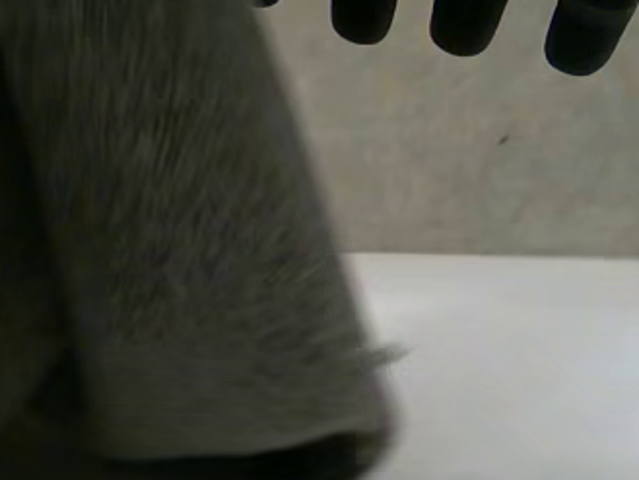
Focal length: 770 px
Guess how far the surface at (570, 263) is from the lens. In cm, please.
62.8cm.
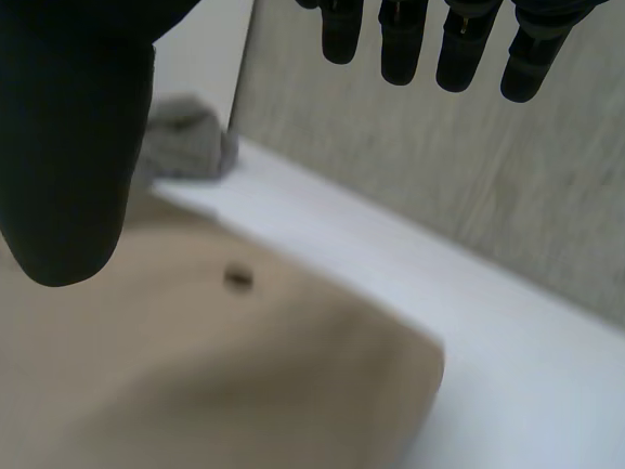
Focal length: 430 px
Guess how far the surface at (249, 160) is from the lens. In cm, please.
76.9cm.
